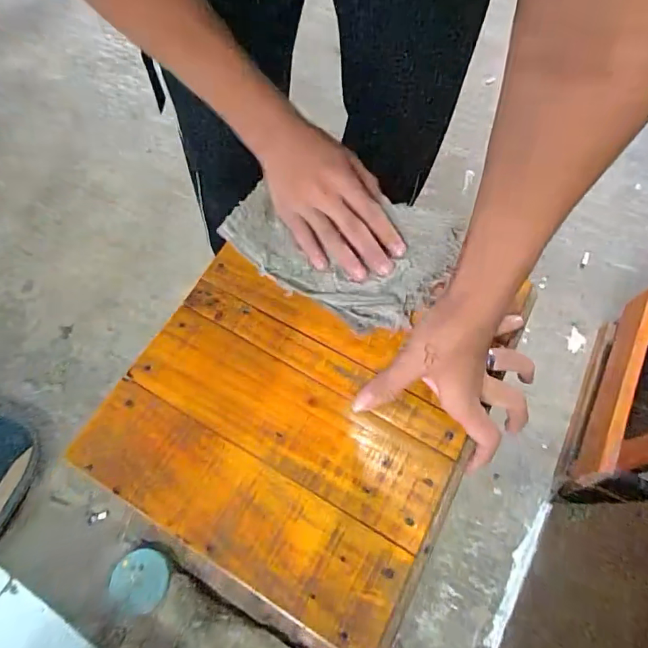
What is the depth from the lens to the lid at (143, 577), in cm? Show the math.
Opposite edges: (139, 547), (139, 615)
Actual span across the line of sight: about 10.6 cm
Apparent span = 615 - 547 = 68 px
Focal length: about 450 px
Distance from the camera = focal length * actual span / apparent span = 450 * 10.6 / 68 = 70.1 cm
